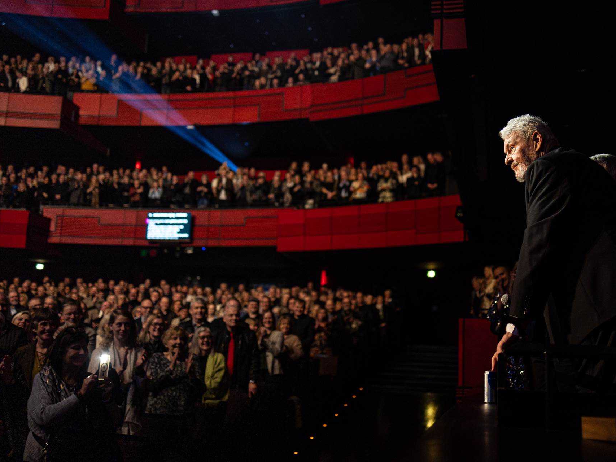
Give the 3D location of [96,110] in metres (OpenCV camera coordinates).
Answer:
(-6.73, -3.83, 19.06)

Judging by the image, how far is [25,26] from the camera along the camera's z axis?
19.5 meters

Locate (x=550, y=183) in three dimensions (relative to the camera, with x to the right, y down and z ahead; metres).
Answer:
(0.83, -0.16, 2.02)

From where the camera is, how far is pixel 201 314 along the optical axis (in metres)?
6.30

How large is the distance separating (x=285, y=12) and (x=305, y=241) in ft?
26.1

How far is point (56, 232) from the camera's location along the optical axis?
17.6 metres

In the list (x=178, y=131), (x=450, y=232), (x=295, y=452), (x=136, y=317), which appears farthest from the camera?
(x=178, y=131)

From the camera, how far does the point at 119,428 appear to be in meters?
4.71

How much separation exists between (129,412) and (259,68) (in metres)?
15.7

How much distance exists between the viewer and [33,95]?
59.8 ft

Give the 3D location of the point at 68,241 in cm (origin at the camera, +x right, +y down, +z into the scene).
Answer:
(-700, 31, 1750)

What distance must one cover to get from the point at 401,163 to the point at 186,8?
8.56 m

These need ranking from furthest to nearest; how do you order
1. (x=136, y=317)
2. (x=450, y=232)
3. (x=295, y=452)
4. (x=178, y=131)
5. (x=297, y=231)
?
(x=178, y=131), (x=297, y=231), (x=450, y=232), (x=136, y=317), (x=295, y=452)

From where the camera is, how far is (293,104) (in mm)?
17523

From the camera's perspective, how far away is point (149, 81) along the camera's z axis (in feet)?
63.2

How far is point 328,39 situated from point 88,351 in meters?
17.6

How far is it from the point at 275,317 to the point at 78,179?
1177cm

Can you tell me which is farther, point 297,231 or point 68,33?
point 68,33

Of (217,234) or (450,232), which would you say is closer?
(450,232)

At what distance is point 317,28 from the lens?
19576 mm

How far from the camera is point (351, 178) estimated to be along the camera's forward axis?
1510cm

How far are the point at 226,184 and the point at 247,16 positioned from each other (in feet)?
20.0
